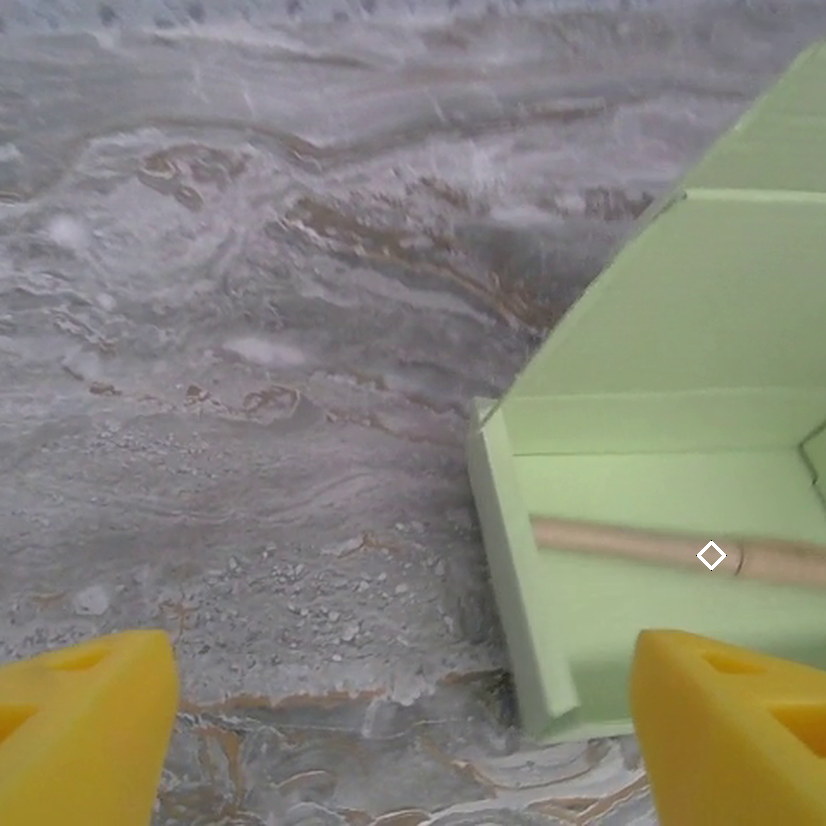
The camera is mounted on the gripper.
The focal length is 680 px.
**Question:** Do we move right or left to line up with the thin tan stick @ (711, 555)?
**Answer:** Right.

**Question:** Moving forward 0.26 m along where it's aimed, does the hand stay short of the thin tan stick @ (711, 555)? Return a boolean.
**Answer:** False

